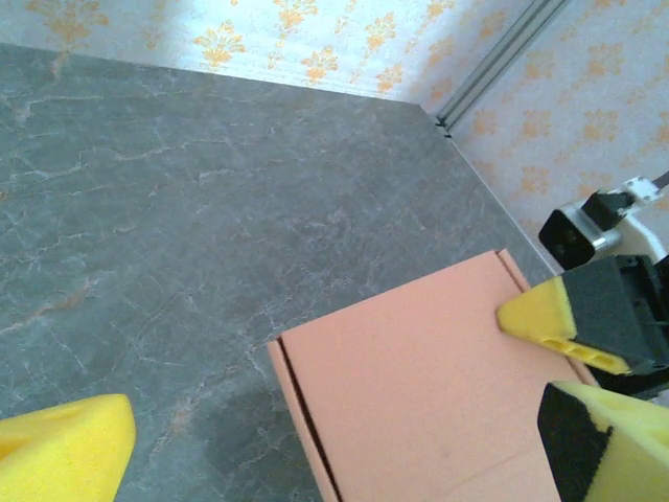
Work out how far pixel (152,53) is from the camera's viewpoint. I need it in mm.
413 mm
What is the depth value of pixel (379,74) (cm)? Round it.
61 cm
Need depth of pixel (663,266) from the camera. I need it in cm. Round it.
23 cm
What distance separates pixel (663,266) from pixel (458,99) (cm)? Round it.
61 cm
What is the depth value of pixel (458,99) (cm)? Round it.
76 cm
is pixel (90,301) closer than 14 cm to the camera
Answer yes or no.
no
